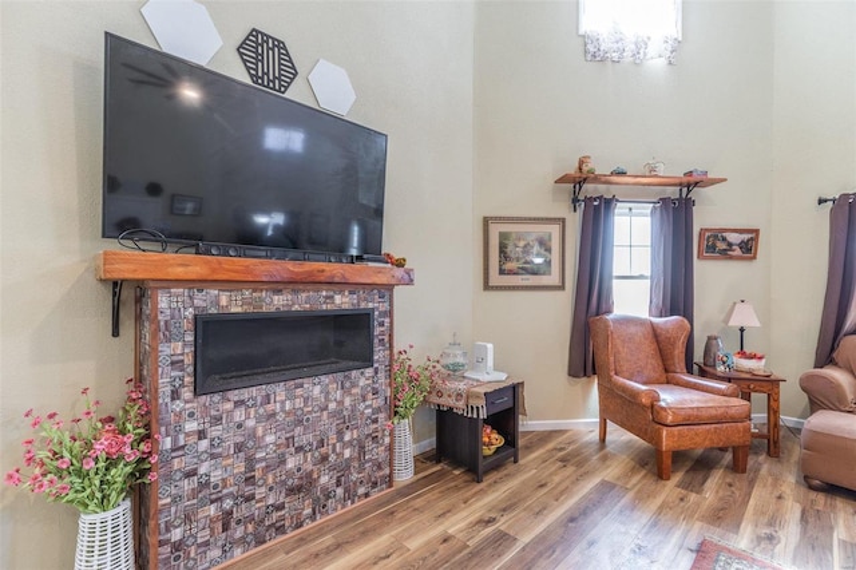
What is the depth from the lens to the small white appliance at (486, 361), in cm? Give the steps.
Opposite edges: (464, 375), (507, 375)
Physical size across the line of sight ~ 32.1 cm
Apparent size = 507 - 464 = 43 px
Focal length ~ 400 px
Depth = focal length * physical size / apparent size = 400 * 32.1 / 43 = 298.6 cm
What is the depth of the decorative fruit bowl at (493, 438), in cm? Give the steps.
Opposite edges: (486, 423), (486, 456)
Physical size across the line of sight ~ 22.5 cm
Apparent size = 456 - 423 = 33 px
Depth = focal length * physical size / apparent size = 400 * 22.5 / 33 = 272.7 cm
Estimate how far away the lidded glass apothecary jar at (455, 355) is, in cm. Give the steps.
Opposite edges: (454, 332), (453, 373)
Physical size across the line of sight ~ 30.1 cm
Apparent size = sqrt((454 - 453)**2 + (373 - 332)**2) = 41 px
Depth = focal length * physical size / apparent size = 400 * 30.1 / 41 = 293.7 cm
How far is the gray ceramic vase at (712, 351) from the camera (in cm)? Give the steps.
Opposite edges: (715, 334), (709, 367)
Physical size across the line of sight ~ 27.1 cm
Apparent size = sqrt((715 - 709)**2 + (367 - 334)**2) = 34 px
Depth = focal length * physical size / apparent size = 400 * 27.1 / 34 = 318.8 cm
